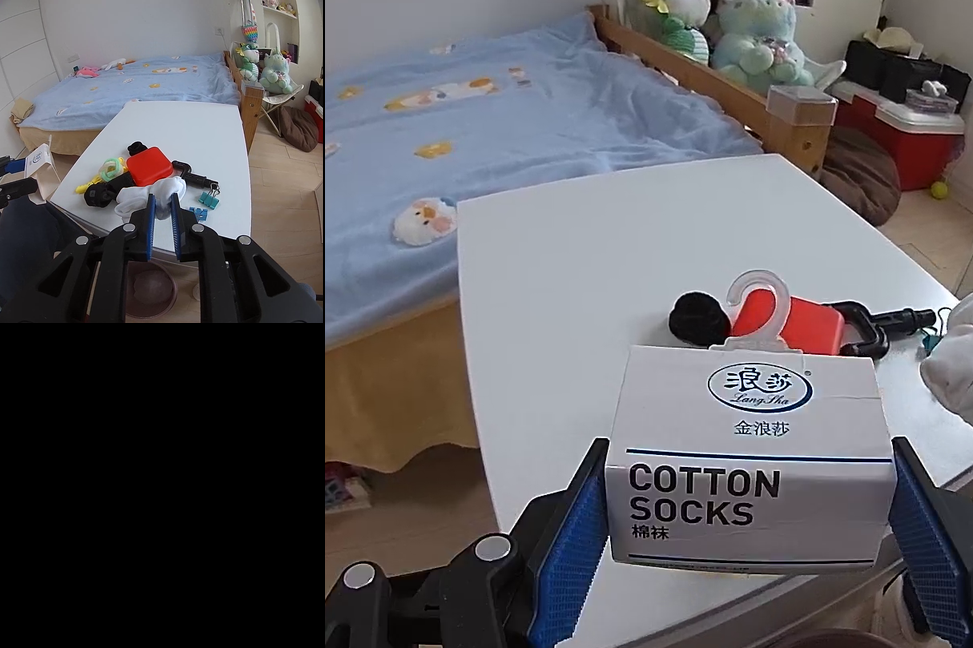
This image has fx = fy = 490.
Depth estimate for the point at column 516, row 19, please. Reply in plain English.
The point at column 516, row 19 lies at roughly 126.2 cm from the camera.
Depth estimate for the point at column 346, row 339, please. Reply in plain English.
The point at column 346, row 339 lies at roughly 46.3 cm from the camera.
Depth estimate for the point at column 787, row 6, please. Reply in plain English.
The point at column 787, row 6 lies at roughly 110.7 cm from the camera.
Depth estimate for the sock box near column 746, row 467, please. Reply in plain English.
The sock box near column 746, row 467 lies at roughly 9.9 cm from the camera.
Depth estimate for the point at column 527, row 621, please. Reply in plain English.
The point at column 527, row 621 lies at roughly 6.7 cm from the camera.
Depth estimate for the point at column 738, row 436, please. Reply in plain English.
The point at column 738, row 436 lies at roughly 10.5 cm from the camera.
